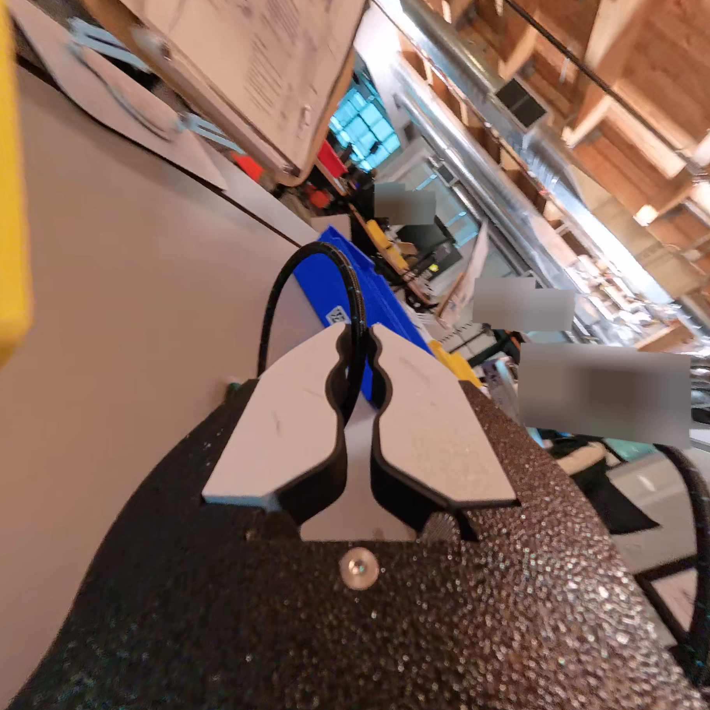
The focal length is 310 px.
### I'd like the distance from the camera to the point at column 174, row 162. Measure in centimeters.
It's roughly 40.8 cm from the lens.

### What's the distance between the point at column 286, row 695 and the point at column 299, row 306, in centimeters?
Looks like 46.7 cm.

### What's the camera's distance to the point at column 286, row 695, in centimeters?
3.8 cm.

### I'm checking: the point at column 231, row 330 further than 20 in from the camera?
No.

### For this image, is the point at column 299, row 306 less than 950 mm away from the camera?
Yes.

